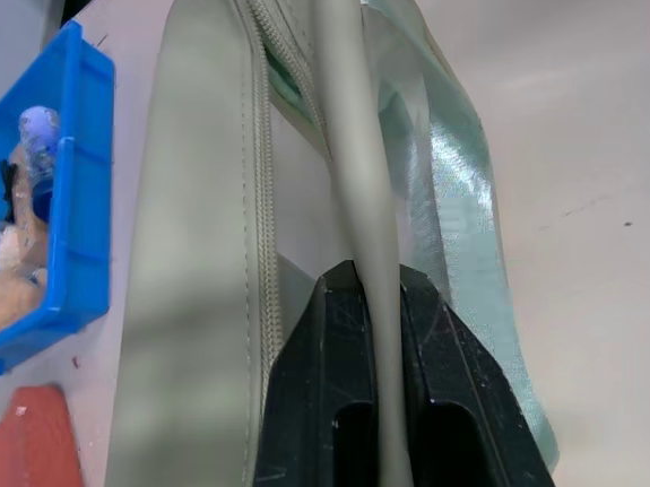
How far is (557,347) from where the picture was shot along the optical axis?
19.4 cm

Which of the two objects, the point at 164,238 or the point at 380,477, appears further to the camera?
the point at 164,238

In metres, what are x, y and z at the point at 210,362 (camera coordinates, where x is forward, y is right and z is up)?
(0.102, -0.026, -0.027)

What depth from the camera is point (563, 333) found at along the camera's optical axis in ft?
0.64

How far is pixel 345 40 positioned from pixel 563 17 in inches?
8.54

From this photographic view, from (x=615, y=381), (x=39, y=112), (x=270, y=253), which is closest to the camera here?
(x=270, y=253)

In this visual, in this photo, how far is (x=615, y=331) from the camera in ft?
0.60

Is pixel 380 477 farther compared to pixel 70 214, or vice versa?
pixel 70 214

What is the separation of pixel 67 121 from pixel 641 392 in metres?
0.49

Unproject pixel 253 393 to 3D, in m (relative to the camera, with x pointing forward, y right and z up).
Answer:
(0.097, -0.016, -0.033)

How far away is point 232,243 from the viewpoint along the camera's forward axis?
10.5cm

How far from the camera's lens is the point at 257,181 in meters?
0.11

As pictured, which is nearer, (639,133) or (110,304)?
(639,133)

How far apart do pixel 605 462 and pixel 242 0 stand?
0.689 feet

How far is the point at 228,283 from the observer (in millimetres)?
103

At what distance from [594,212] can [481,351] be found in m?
0.17

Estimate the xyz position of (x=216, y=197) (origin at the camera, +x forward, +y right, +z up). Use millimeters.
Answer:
(111, -27, 11)

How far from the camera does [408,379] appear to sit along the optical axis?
0.211ft

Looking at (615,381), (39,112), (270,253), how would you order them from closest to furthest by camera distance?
(270,253), (615,381), (39,112)

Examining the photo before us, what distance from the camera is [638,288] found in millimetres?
183

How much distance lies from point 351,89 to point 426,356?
1.82 inches

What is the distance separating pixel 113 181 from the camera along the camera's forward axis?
18.06 inches

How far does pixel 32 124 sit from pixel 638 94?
0.57m
